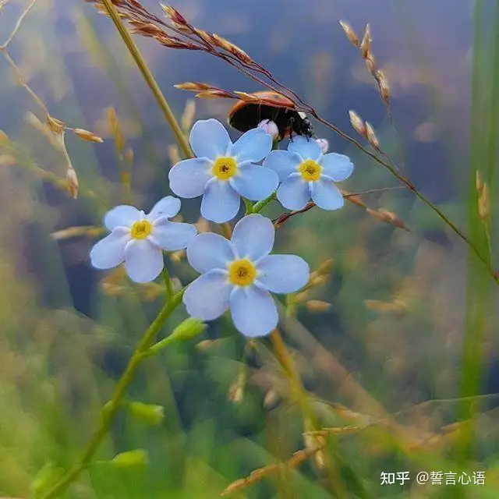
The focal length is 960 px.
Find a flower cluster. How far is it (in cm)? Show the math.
Position in the image: (221, 203)
Endpoints: (136, 281), (340, 154)
Size in pixels = sqrt((340 - 136)^2 + (281 - 154)^2) = 240 px
Real size ≈ 1.9 cm
Depth = focal length * real size / size in pixels = 960 * 1.9 / 240 = 7.6 cm
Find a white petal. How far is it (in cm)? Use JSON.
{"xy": [283, 273], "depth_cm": 7.3}
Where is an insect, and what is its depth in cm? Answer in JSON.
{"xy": [270, 112], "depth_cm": 8.9}
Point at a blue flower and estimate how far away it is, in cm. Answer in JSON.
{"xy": [242, 275], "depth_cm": 7.2}
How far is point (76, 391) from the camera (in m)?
0.120
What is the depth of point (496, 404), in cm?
11.6
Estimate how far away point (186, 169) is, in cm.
7.6
